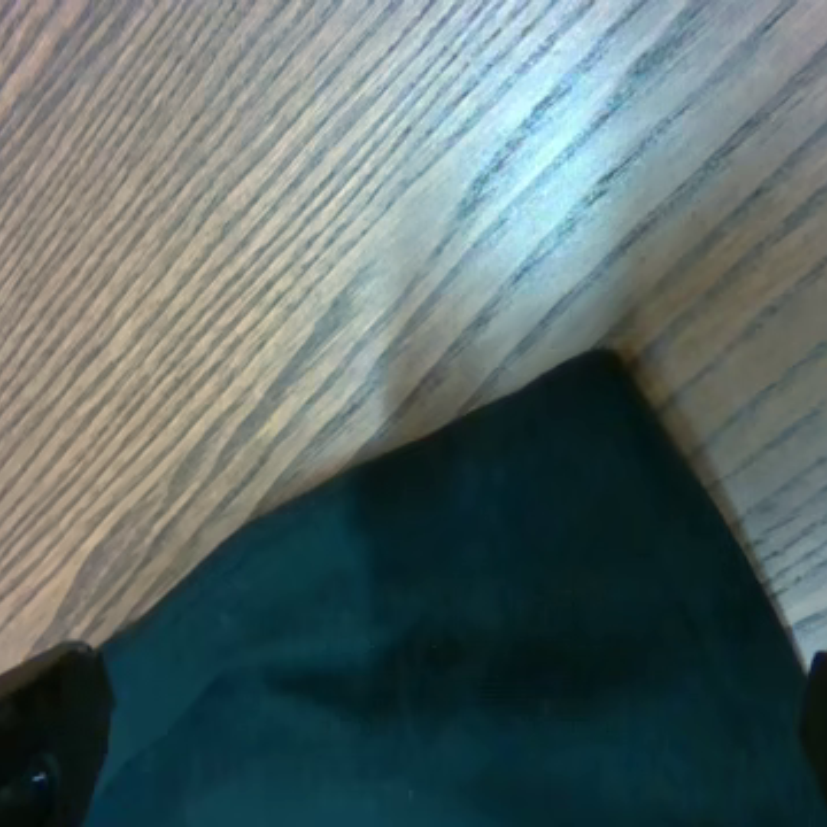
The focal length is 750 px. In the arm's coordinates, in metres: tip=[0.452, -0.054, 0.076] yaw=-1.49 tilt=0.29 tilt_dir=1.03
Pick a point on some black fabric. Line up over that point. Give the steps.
Black fabric: at (474, 646)
Going straight down, the gripper lands at: (539, 474)
Offset right in the image ≈ -0.015 m
Offset up in the image ≈ -0.046 m
Image right, in the arm's axes = (cos(yaw), sin(yaw)) = (cos(-1.49), sin(-1.49)) = (0.081, -0.997)
Image up, in the arm's axes = (-sin(yaw), cos(yaw)) = (0.997, 0.081)
Move = offset right × image right + offset up × image up = -0.015 × (0.081, -0.997) + (-0.046) × (0.997, 0.081) = (-0.047, 0.011) m
Goal = tip + move = (0.452, -0.054) + (-0.047, 0.011) = (0.405, -0.043) m
Length of the move = √((-0.047)² + 0.011²) = 0.048 m
Lined up before the move (within 0.02 m)? 0.048 ≥ 0.02, so no
